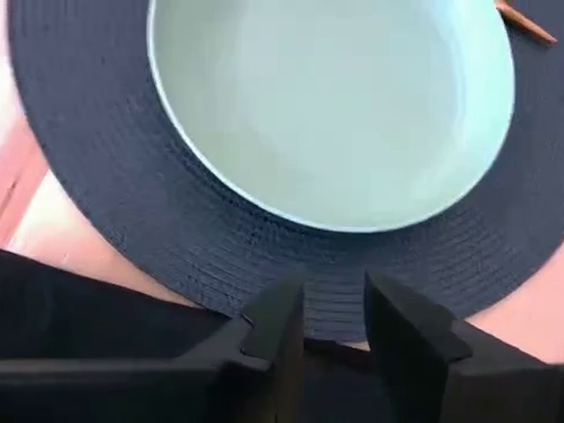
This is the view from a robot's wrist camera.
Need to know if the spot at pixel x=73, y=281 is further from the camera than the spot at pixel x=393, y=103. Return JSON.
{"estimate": false}
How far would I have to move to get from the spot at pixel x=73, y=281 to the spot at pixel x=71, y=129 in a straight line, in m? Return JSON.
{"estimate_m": 0.078}
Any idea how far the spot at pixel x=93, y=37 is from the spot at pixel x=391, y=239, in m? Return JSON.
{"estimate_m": 0.199}
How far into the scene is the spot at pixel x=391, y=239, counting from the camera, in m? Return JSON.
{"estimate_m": 0.215}
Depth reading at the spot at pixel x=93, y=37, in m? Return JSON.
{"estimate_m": 0.211}
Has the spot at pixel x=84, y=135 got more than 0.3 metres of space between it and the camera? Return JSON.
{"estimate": false}
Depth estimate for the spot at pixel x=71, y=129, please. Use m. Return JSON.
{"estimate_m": 0.199}
